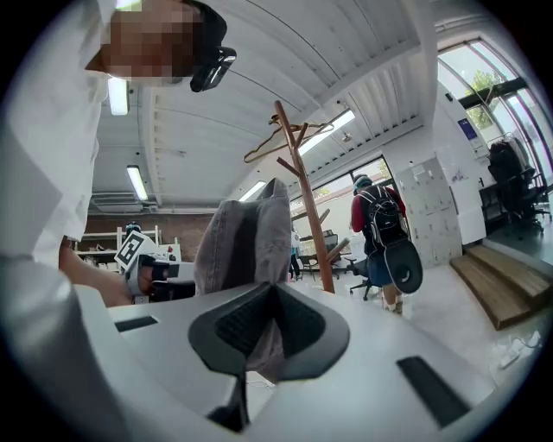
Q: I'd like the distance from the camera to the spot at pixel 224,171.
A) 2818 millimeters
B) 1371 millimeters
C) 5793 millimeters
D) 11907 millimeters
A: A) 2818 millimeters
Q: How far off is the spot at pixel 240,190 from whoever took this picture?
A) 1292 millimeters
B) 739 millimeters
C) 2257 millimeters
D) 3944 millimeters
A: D) 3944 millimeters
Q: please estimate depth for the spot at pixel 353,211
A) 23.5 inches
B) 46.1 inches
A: B) 46.1 inches
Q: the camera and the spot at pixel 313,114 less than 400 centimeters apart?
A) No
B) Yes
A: B) Yes
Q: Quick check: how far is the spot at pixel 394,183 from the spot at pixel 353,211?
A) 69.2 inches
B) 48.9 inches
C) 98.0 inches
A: C) 98.0 inches
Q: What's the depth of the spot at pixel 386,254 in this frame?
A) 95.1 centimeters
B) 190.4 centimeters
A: A) 95.1 centimeters
